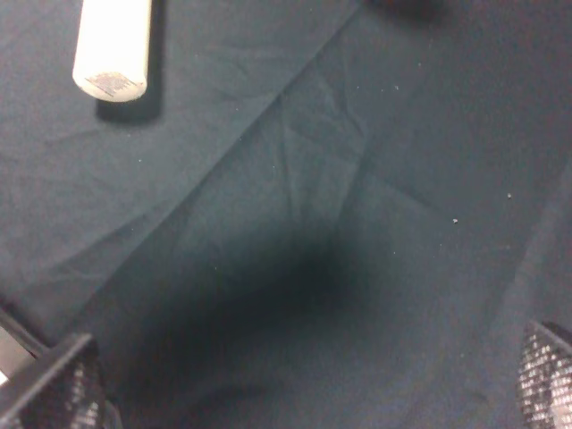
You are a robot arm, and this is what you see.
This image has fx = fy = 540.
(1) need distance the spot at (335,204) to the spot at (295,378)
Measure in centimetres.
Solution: Around 12.2cm.
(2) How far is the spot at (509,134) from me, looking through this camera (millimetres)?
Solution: Its depth is about 403mm.
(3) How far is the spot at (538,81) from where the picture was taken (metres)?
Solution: It's roughly 0.423m from the lens.
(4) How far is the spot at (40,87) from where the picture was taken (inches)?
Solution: Depth: 17.2in.
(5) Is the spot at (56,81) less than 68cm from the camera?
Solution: Yep
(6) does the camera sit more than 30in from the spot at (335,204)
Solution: Nope
